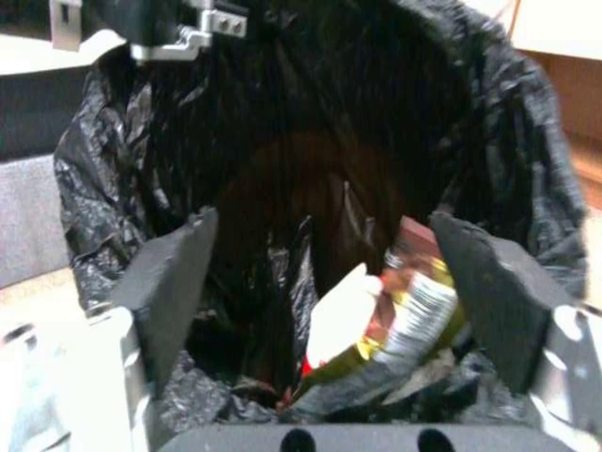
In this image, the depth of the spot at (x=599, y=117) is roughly 101.7 cm.
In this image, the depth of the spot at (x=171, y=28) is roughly 17.8 cm.
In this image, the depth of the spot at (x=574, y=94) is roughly 105.8 cm.
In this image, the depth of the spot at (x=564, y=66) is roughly 105.6 cm.
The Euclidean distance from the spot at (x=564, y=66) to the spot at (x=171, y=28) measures 136.6 cm.
